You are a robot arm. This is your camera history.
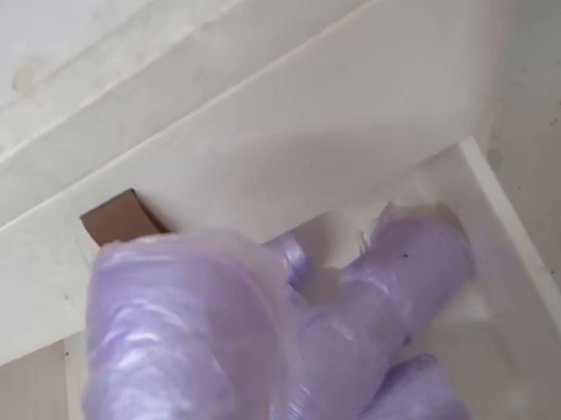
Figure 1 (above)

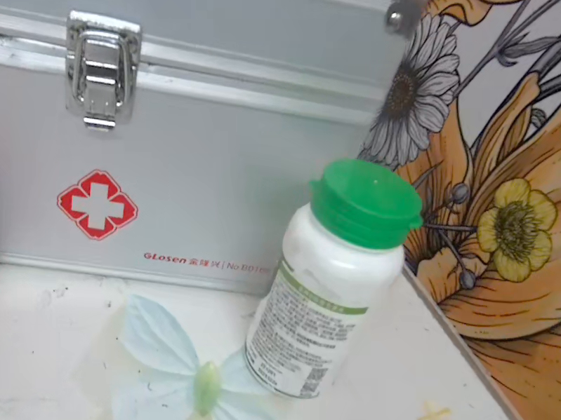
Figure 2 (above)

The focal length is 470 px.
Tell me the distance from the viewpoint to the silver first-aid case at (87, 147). Around 212 mm
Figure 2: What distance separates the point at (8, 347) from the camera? Around 201 mm
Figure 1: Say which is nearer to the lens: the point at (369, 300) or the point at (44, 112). The point at (44, 112)
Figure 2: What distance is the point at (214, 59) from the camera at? Around 206 mm
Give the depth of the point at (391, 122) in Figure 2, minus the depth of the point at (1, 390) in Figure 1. 291 mm
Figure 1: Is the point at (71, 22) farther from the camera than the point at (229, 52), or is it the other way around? The point at (71, 22)
